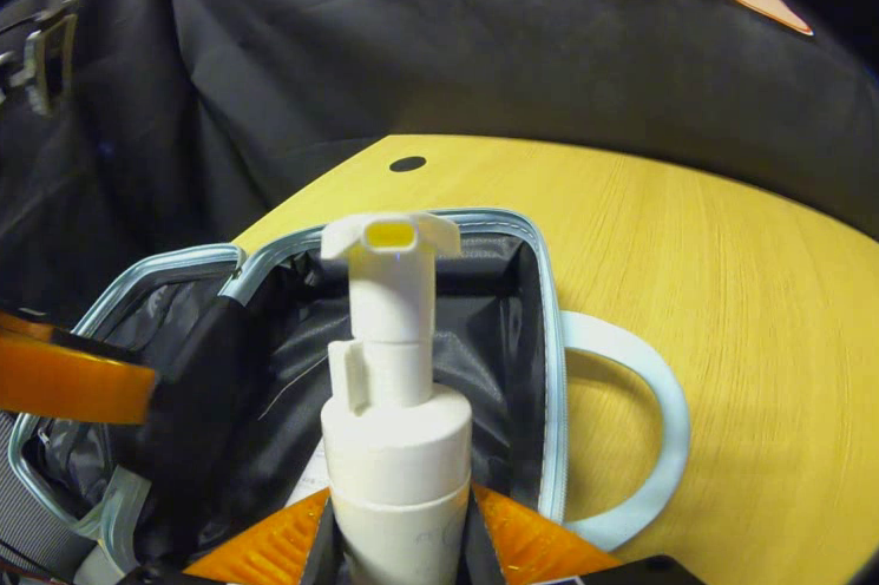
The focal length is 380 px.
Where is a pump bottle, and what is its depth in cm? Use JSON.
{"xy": [397, 449], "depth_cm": 8.8}
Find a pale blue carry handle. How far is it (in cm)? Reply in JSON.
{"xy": [647, 425], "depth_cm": 21.7}
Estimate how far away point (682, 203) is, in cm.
35.6
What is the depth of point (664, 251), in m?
0.322
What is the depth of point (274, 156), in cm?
87.6
